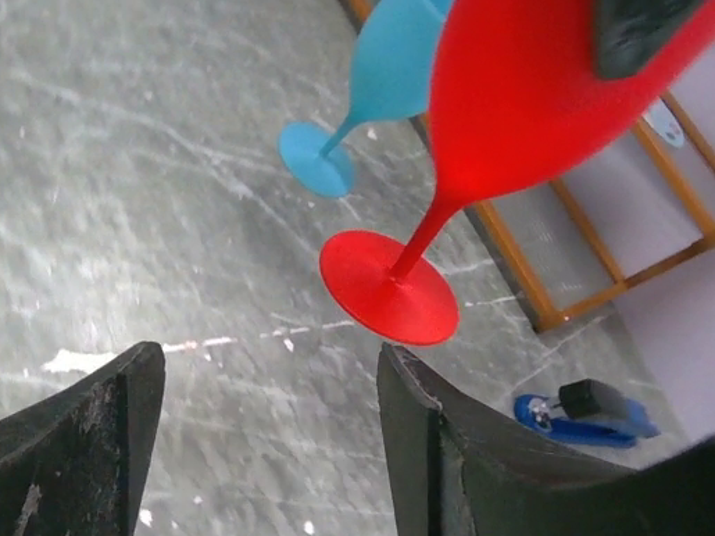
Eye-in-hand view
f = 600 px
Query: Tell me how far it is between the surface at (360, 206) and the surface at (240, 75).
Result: 14.7 centimetres
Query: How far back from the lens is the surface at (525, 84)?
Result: 20.8 centimetres
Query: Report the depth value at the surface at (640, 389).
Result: 64.0 centimetres
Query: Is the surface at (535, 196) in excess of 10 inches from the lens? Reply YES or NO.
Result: YES
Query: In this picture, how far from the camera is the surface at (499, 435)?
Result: 9.1 centimetres
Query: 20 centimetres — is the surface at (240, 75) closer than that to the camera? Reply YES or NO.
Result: NO
